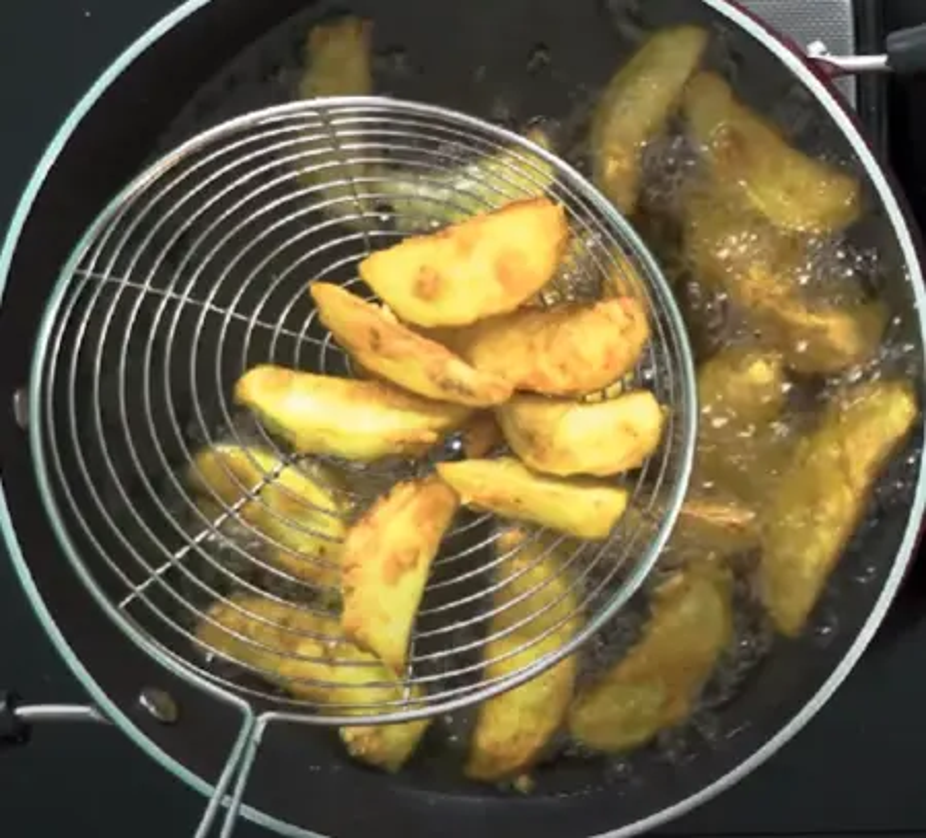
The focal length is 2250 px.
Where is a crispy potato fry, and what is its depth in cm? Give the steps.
Pixel: (828, 495)
Edges: (770, 614), (885, 381)
Span in pixels = √((885 - 770)² + (614 - 381)²) = 260 px
True span ≈ 7.0 cm
Depth = focal length · true span / span in pixels = 2250 · 7.0 / 260 = 60.6 cm
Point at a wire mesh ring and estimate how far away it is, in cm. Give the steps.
Pixel: (247, 309)
Edges: (241, 118), (371, 717)
Span in pixels = √((371 - 241)² + (717 - 118)²) = 613 px
True span ≈ 17.2 cm
Depth = focal length · true span / span in pixels = 2250 · 17.2 / 613 = 63.1 cm
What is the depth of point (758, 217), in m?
0.61
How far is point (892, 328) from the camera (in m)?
0.60
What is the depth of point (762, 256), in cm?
61.4
